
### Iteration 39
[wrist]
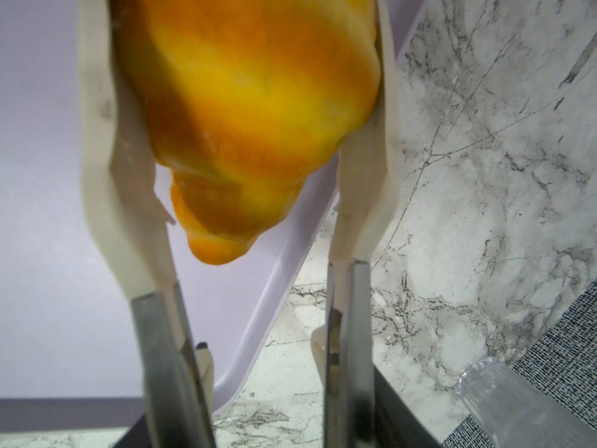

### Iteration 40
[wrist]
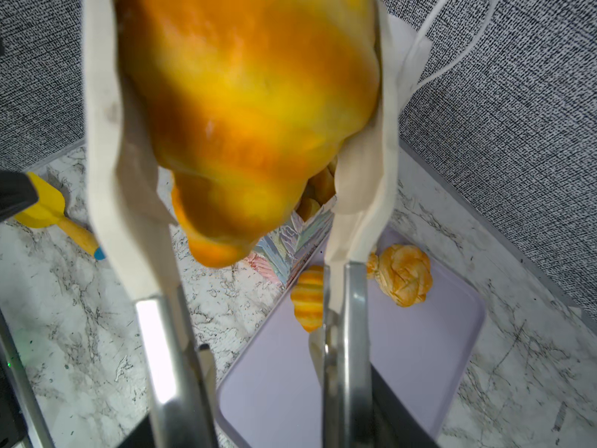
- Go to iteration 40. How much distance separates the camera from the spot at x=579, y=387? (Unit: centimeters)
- Around 41.9 centimetres.
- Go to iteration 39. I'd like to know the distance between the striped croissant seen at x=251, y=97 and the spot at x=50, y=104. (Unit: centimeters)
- I'd say 8.5 centimetres.
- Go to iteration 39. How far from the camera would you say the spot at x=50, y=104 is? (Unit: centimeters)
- It's about 8.3 centimetres away.
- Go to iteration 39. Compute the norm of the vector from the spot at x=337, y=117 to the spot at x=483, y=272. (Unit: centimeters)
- Close to 24.7 centimetres.
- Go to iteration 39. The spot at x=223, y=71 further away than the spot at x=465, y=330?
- no
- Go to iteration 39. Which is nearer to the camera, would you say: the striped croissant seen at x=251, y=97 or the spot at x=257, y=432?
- The striped croissant seen at x=251, y=97 is closest.
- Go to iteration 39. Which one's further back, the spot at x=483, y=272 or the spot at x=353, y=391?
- My answer is the spot at x=483, y=272.
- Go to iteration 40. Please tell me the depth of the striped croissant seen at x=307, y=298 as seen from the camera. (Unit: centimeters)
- Depth: 36.2 centimetres.
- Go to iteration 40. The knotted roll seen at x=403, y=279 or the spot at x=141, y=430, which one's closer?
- The nearer one is the spot at x=141, y=430.
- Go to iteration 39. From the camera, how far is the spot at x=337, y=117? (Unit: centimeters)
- 6.5 centimetres or so.
